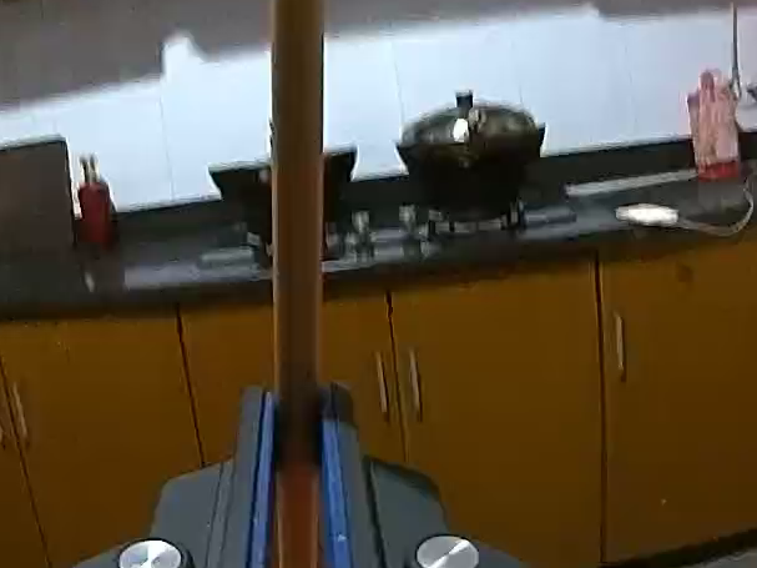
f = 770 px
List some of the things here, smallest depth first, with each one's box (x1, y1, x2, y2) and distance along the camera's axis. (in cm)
gas stove: [197, 198, 577, 275]; 148.8 cm
pink bottle: [687, 70, 741, 180]; 169.8 cm
red bottle: [76, 155, 116, 248]; 190.3 cm

